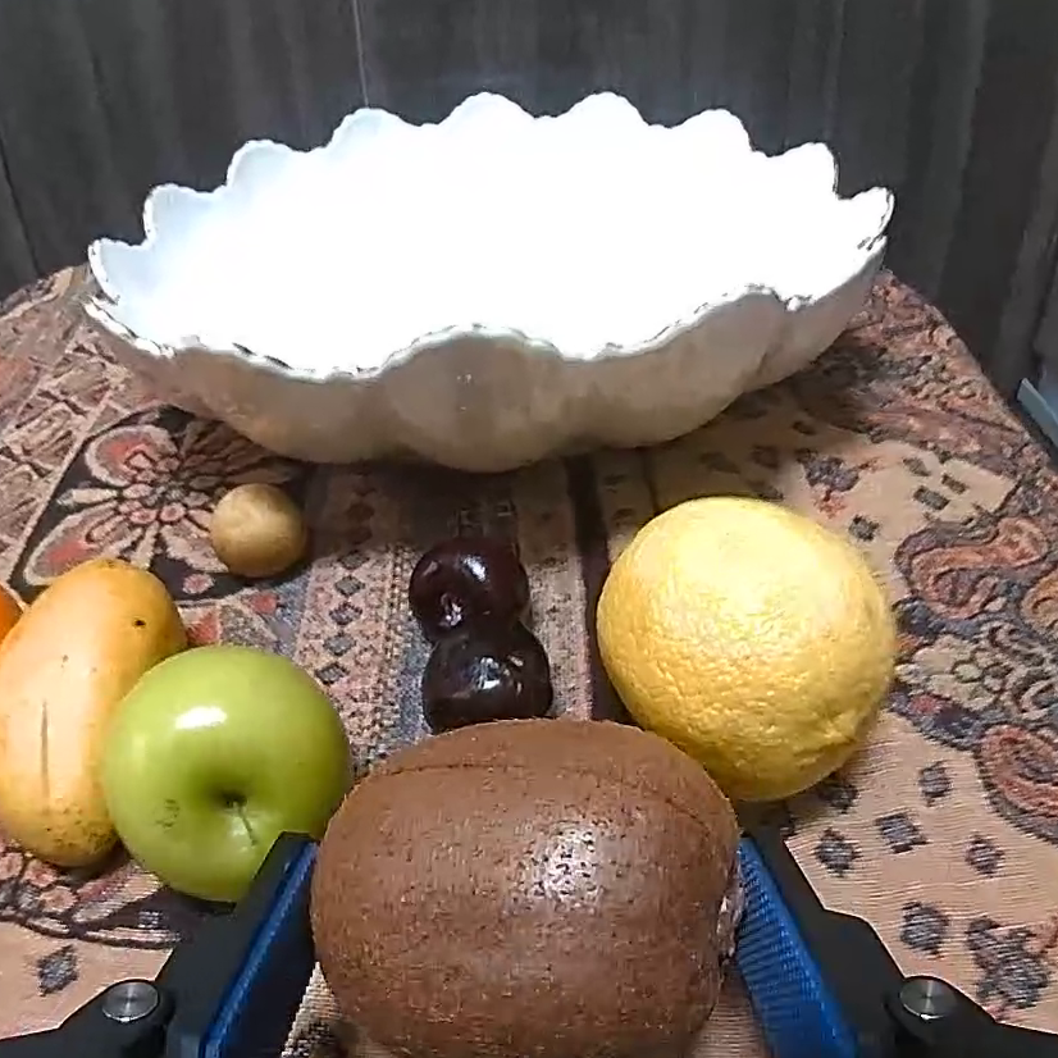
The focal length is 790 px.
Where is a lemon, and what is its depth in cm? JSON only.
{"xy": [744, 623], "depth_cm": 12.6}
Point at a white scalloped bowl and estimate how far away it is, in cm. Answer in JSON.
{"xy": [488, 287], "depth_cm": 31.4}
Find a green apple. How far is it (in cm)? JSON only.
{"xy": [226, 749], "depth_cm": 12.4}
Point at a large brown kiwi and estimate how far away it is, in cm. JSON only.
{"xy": [524, 894], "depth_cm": 8.9}
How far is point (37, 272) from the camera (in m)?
0.690
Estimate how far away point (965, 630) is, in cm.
18.0
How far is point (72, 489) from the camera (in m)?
0.243
